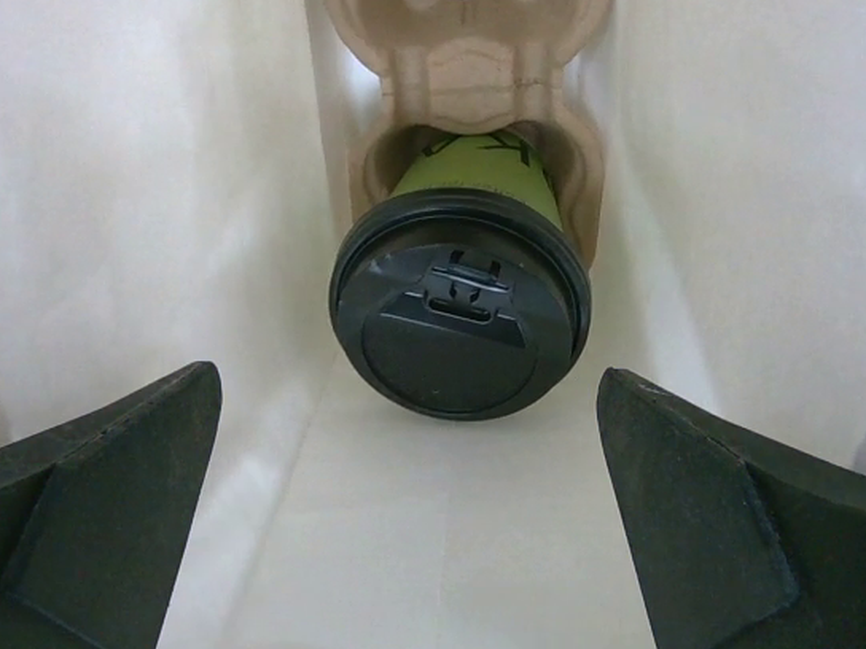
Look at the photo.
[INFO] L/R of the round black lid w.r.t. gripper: Right.
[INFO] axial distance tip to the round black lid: 0.06 m.
